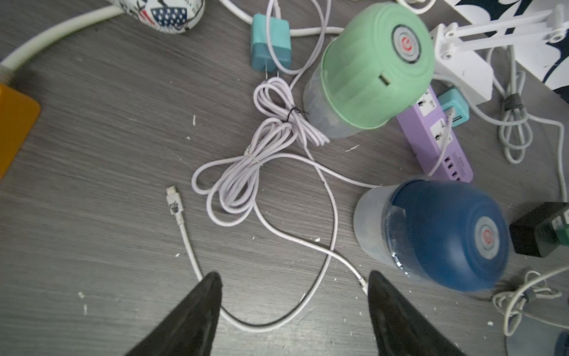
Lining the jaws up with the mint green grinder requires a translation of 6 centimetres to the right and 8 centimetres up.
To reach the purple power strip, the hand has to go right.
Relative to the end effector, the teal adapter @ column 451, row 99 falls on the right.
Judging by the wrist camera, the tool tip reaches alignment with the teal adapter @ column 451, row 99 by moving up.
